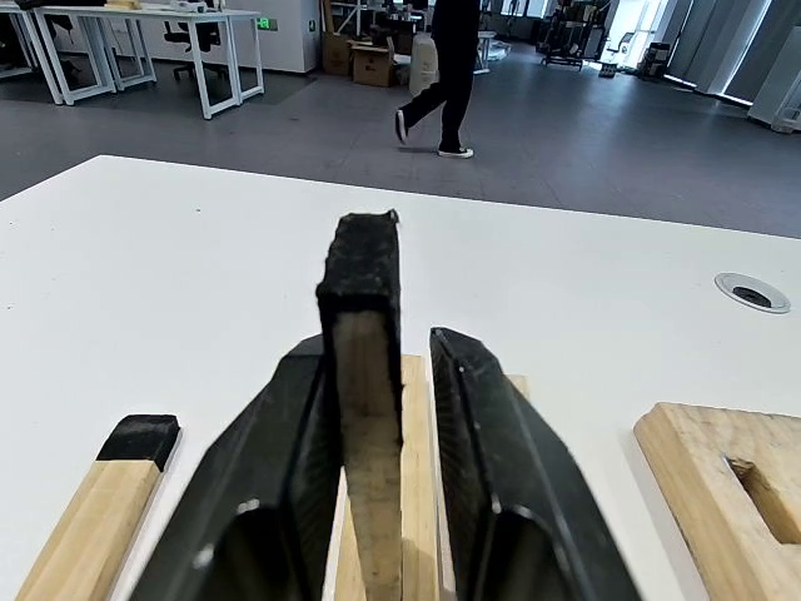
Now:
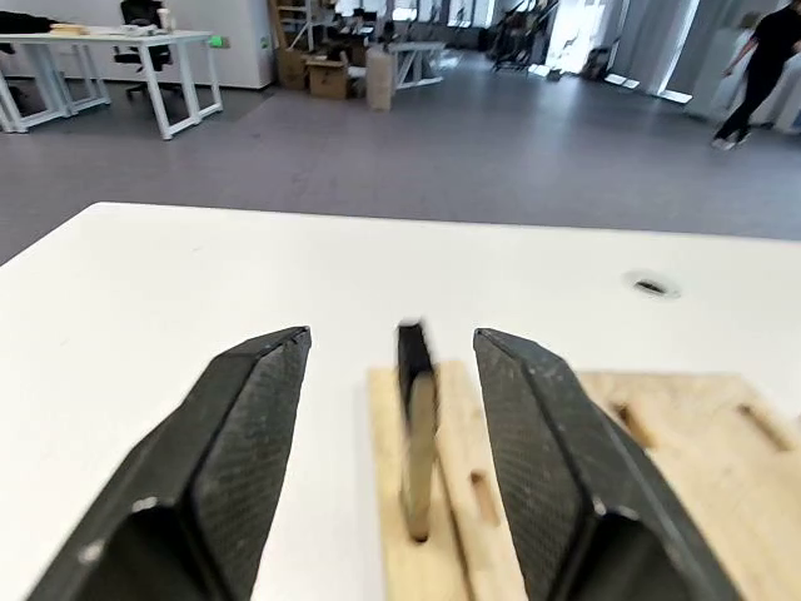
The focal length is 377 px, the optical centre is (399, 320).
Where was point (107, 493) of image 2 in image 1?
on the gripper
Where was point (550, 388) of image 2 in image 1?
on the gripper
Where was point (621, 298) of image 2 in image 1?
[714, 307]
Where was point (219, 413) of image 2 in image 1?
on the gripper
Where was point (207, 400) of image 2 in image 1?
on the gripper
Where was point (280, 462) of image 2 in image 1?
on the gripper
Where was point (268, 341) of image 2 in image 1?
on the gripper
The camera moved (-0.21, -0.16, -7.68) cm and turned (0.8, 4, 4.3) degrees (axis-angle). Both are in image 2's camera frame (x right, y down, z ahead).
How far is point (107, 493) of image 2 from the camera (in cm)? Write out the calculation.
Match in image 1: it moves with the camera, so can't triangulate
Depth ≈ 5.7 cm
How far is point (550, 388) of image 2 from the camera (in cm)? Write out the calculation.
Match in image 1: it moves with the camera, so can't triangulate
Depth ≈ 6.6 cm
